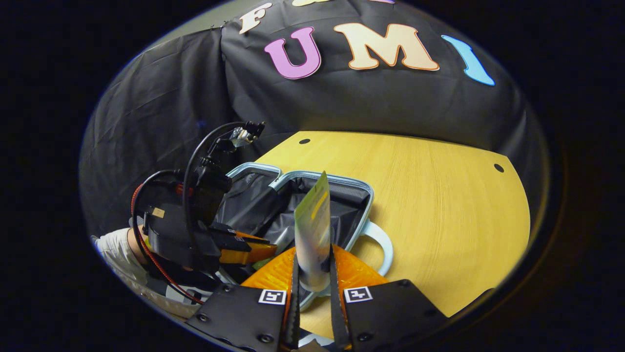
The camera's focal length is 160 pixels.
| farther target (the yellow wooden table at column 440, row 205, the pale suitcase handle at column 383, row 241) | The yellow wooden table |
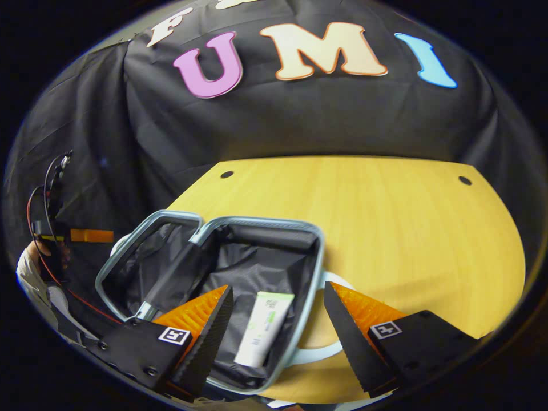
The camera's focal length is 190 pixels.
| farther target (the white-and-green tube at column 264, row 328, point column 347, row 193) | Point column 347, row 193 |
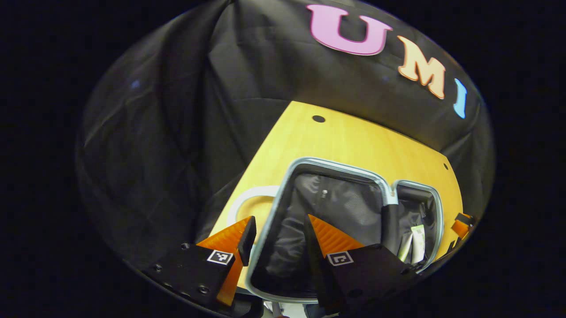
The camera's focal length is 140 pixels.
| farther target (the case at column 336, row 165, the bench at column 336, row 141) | The bench |
